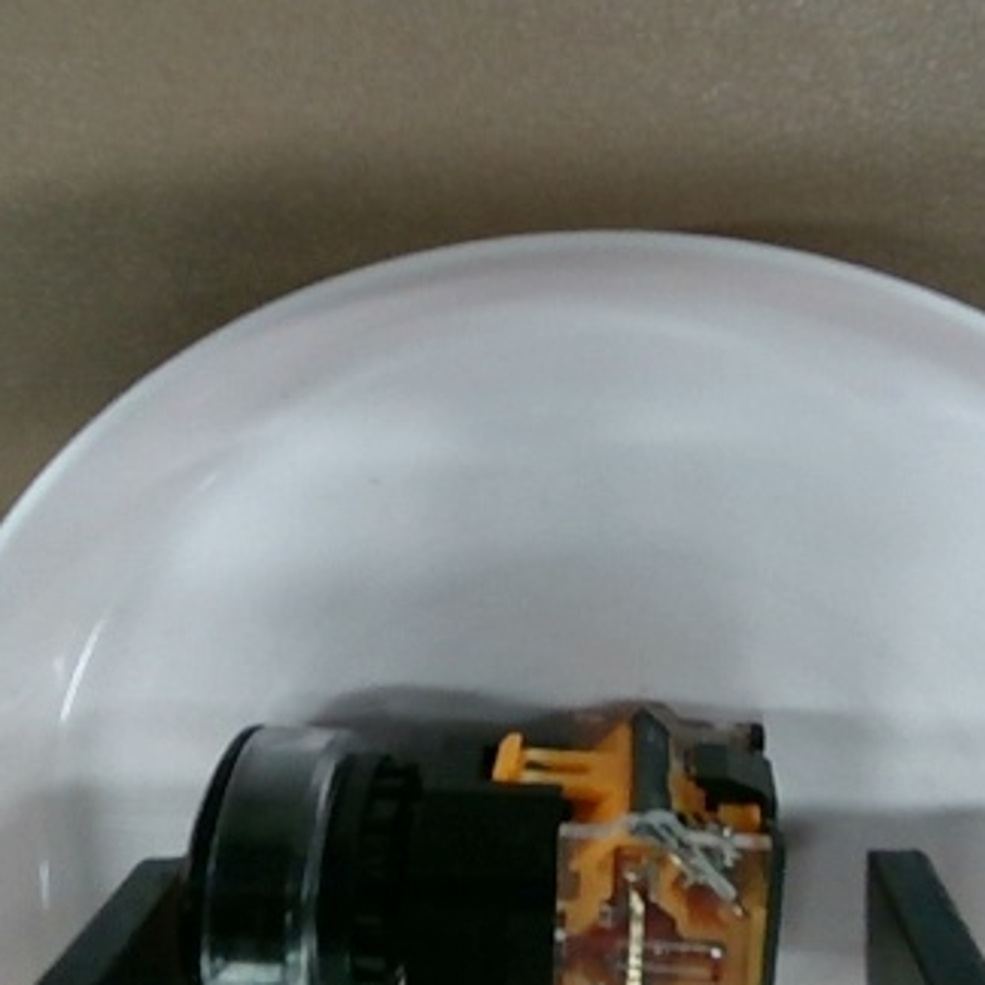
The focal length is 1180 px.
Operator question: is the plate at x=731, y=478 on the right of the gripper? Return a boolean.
True
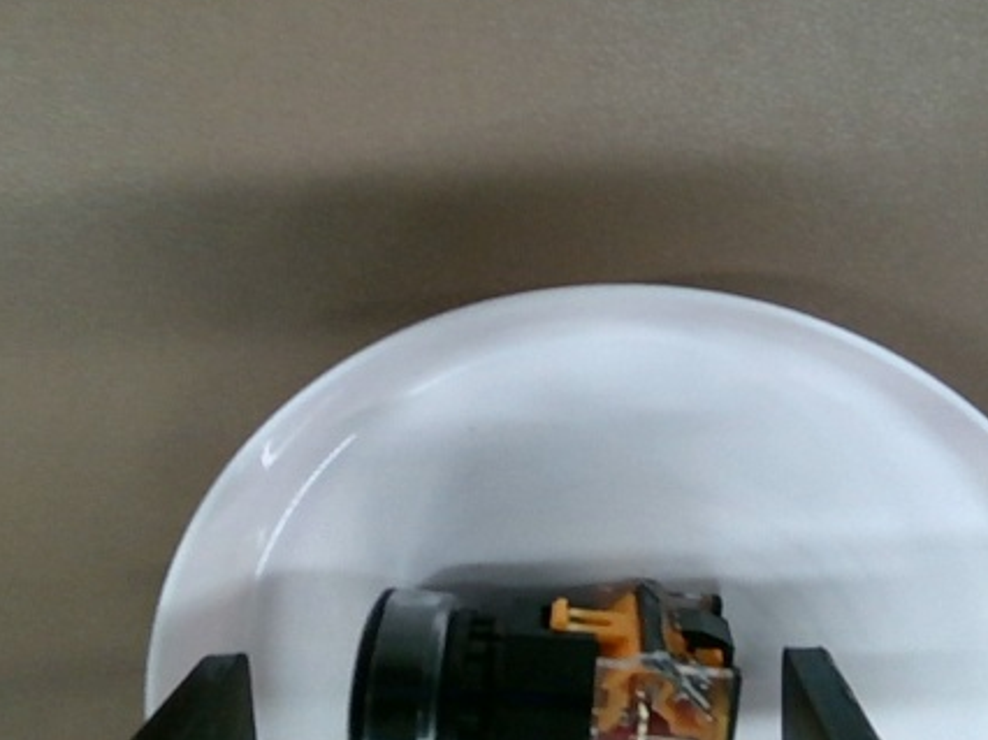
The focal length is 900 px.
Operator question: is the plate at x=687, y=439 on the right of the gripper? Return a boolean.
True
